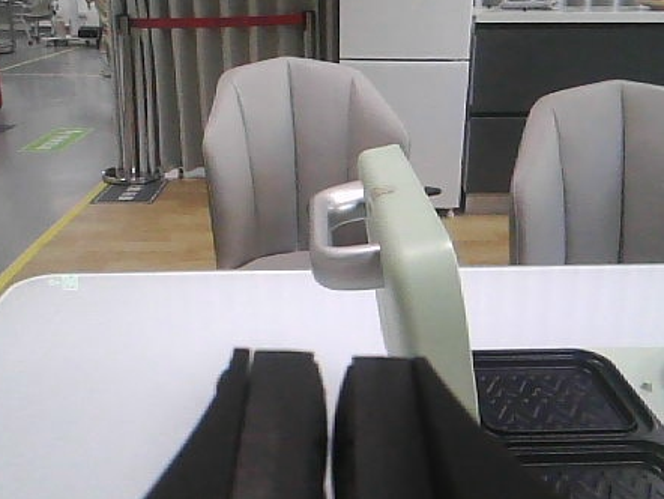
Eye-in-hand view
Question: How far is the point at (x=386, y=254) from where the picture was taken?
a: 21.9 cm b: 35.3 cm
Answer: b

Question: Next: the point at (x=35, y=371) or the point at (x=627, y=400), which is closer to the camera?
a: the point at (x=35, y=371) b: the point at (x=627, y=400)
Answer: b

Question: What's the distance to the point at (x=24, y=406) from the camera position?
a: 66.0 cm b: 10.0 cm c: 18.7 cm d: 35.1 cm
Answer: a

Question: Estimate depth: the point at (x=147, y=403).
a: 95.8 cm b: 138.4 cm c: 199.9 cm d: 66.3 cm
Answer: d

